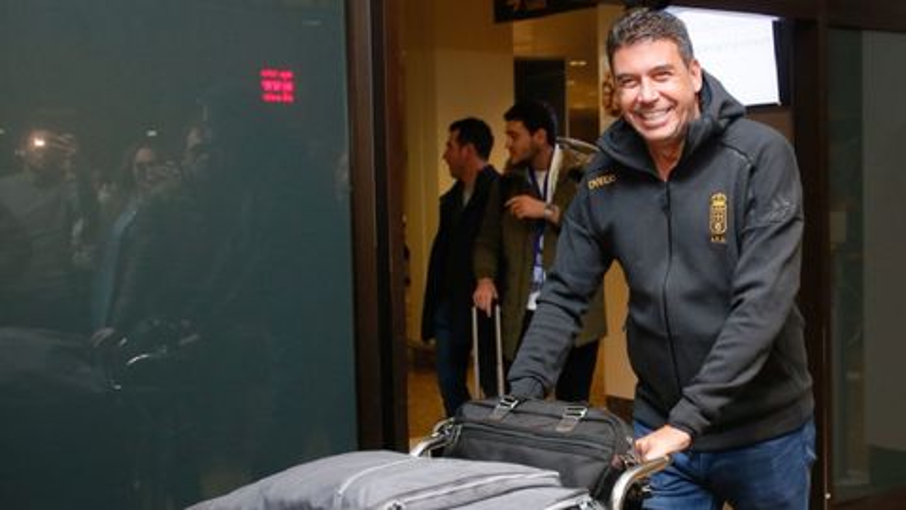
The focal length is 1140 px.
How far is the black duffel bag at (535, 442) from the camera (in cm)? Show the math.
Opposite edges: (451, 419), (624, 469)
Actual size ≈ 31.1 cm
Size in pixels = √((624 − 451)² + (469 − 419)²) = 180 px
Distance from the camera = focal length × actual size / size in pixels = 1140 × 31.1 / 180 = 197.0 cm
